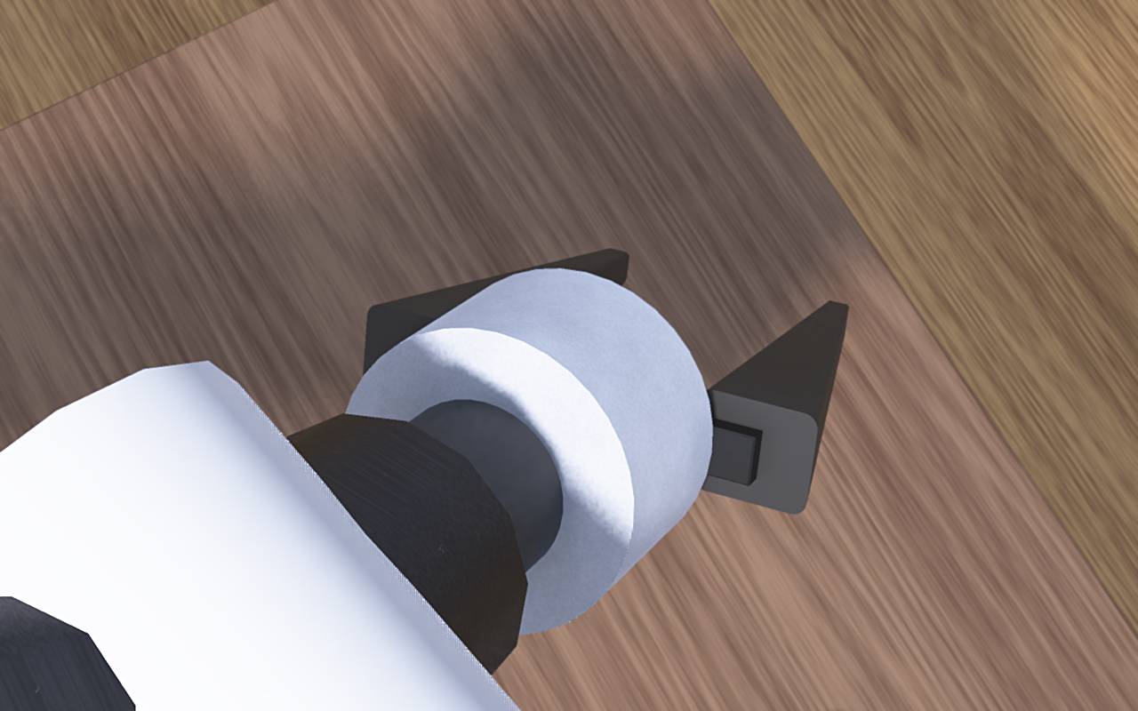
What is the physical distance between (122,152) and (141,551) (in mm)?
537

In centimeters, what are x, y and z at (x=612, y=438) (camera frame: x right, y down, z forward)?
(1.0, 1.8, 53.4)

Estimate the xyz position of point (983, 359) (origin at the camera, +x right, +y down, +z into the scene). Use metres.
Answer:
(0.307, 0.003, 1.787)

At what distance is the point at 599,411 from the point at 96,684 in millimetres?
159

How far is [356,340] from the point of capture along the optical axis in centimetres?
90.4

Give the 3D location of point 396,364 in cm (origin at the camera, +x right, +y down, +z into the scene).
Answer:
(-3.9, 0.2, 55.2)

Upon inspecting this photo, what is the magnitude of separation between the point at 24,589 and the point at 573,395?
155 millimetres

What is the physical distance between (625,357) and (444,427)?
5.0 cm

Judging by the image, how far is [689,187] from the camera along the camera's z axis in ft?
3.052

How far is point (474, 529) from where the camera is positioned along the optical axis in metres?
0.483

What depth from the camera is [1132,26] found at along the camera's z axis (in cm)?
189.8

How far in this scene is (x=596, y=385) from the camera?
53.7 centimetres

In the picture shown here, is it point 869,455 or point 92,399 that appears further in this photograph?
point 869,455

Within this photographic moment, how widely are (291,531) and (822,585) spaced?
46.4cm

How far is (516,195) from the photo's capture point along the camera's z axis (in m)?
0.928

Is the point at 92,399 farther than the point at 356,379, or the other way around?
the point at 356,379

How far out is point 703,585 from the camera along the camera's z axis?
86.9 cm

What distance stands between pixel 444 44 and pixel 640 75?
79 millimetres

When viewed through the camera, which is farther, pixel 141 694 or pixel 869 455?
pixel 869 455

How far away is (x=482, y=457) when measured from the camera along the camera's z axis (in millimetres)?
520

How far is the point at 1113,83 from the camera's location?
187.8 centimetres
